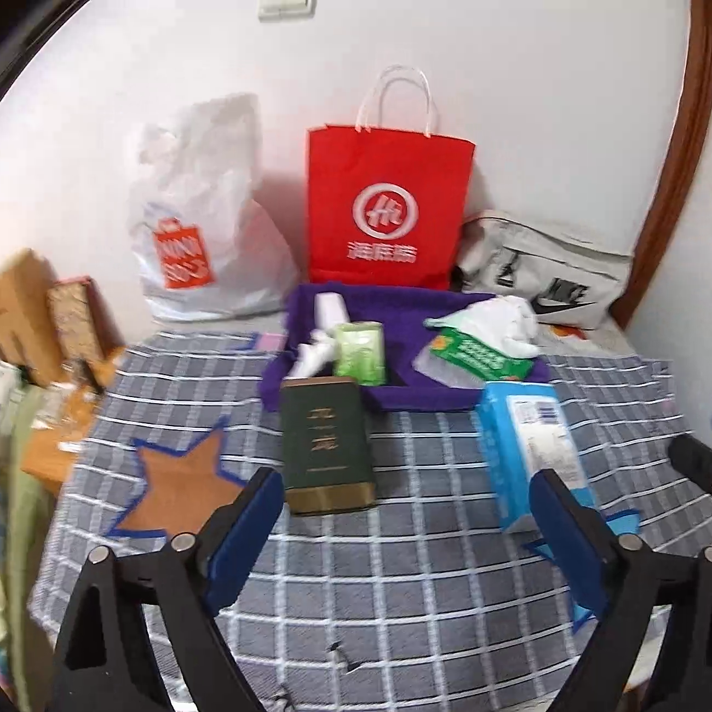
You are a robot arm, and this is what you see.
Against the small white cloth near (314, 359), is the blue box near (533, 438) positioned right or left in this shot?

right

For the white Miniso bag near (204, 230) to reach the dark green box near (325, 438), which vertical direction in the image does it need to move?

down

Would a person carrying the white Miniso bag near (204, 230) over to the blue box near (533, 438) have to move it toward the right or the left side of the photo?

right

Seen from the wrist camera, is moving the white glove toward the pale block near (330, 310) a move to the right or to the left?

left

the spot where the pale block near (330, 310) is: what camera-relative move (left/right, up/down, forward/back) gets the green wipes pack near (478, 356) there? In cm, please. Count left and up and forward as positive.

(18.9, 5.9, -1.3)

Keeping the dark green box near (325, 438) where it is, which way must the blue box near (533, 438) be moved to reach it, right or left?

left

